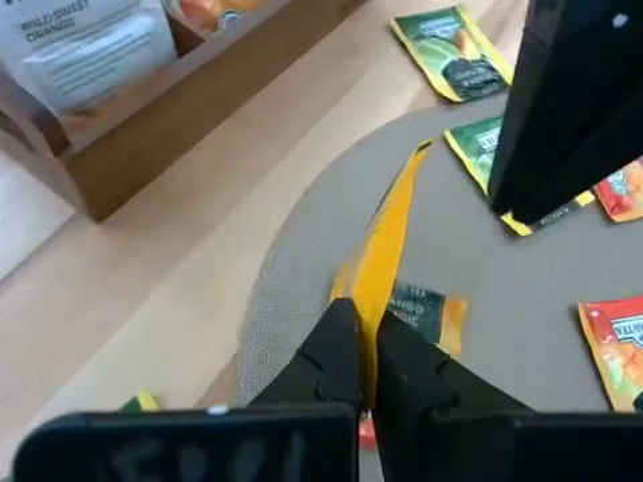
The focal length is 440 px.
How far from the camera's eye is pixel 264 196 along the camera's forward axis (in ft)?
0.706

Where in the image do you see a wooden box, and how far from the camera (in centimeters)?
(95, 149), 16.0 centimeters

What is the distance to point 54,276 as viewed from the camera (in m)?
0.178

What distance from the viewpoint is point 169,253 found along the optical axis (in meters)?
0.193

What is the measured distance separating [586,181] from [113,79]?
17.3 centimetres

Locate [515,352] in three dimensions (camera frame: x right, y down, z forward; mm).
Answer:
(94, 54, 208)

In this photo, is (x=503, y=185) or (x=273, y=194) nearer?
(x=503, y=185)

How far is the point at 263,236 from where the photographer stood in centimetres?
20.6

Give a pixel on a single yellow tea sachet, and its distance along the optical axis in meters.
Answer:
(385, 252), 0.105 meters

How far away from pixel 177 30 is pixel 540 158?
6.73 inches

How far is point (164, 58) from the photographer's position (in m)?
0.188

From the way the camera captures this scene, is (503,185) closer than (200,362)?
Yes

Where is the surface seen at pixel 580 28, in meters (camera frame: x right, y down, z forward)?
(0.042, -0.034, 0.070)

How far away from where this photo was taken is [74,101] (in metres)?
0.169

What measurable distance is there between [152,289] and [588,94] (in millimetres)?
168

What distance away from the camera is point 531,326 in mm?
215

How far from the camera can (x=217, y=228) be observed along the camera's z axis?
0.664 ft

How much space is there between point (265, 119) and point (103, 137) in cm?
9.5

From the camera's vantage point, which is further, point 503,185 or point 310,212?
point 310,212
